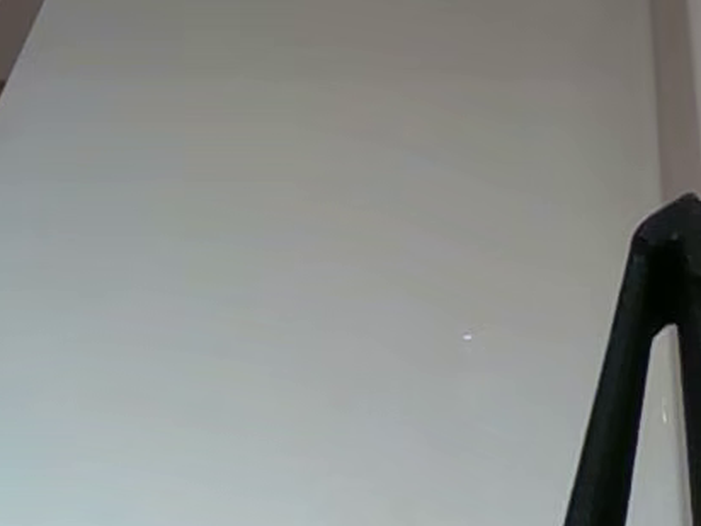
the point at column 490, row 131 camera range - 371 mm
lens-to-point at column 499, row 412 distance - 298 mm
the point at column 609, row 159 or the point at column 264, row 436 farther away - The point at column 609, row 159
